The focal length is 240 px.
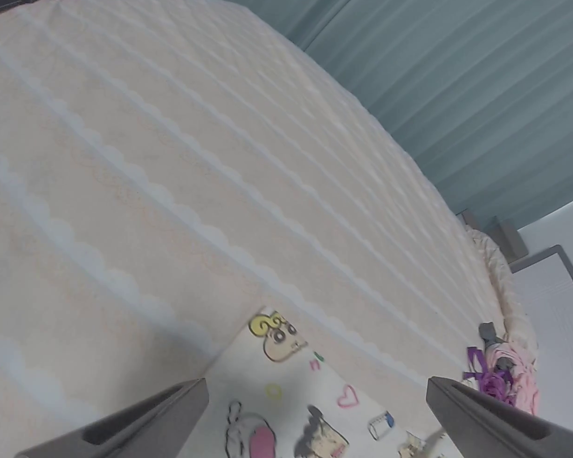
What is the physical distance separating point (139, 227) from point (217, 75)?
301 mm

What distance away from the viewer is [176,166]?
0.214 m

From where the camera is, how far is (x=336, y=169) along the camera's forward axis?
0.408m

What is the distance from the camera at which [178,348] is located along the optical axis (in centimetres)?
13.5

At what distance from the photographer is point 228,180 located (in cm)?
24.4

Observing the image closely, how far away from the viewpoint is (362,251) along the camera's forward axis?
0.320 m

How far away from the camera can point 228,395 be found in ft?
0.407

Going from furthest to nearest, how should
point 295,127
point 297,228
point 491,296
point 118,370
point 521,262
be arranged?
point 521,262 > point 491,296 > point 295,127 > point 297,228 > point 118,370

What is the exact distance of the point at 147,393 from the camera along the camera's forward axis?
0.110 m

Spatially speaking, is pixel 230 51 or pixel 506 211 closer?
pixel 230 51

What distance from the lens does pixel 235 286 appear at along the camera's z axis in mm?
184

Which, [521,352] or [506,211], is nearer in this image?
[521,352]

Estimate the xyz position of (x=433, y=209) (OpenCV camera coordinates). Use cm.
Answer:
(49.0, -7.7, 72.9)

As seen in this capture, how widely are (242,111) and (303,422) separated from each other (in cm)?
36.5

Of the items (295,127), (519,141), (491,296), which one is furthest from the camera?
(519,141)

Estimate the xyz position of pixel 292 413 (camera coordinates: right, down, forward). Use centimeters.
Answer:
(0.1, 12.6, 13.7)

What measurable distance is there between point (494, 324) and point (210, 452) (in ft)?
2.992

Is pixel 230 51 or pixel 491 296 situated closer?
pixel 230 51

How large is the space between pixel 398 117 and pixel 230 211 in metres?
1.193

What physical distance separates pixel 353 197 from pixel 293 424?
0.332 metres

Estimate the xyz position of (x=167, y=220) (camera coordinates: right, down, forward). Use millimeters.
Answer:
(-92, -9, 182)

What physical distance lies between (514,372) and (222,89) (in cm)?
85.4

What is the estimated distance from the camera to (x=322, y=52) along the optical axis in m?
1.025
